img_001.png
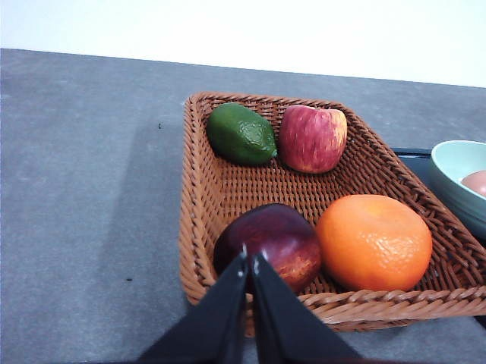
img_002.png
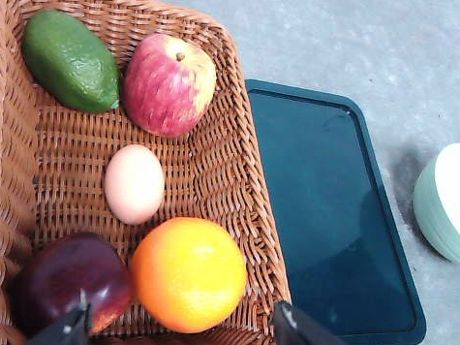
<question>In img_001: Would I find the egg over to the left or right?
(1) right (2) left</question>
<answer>1</answer>
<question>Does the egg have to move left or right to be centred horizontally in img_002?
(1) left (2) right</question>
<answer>2</answer>
